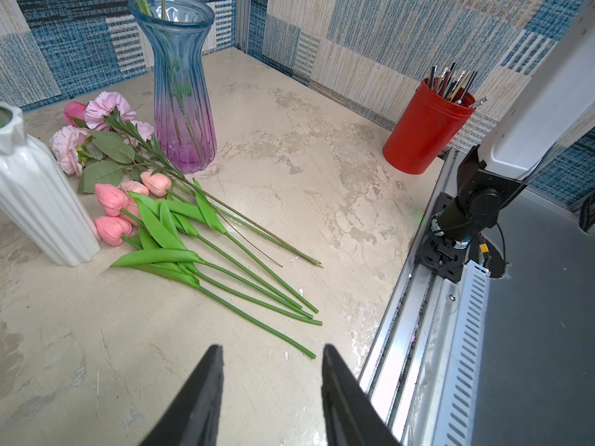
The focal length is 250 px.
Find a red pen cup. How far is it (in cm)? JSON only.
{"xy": [433, 119], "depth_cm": 47.7}
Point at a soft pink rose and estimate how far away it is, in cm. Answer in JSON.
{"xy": [108, 99], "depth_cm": 38.2}
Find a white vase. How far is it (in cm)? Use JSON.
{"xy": [14, 169], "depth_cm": 21.3}
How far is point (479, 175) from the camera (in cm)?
34.8
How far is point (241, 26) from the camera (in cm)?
83.9
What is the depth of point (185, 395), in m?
0.066
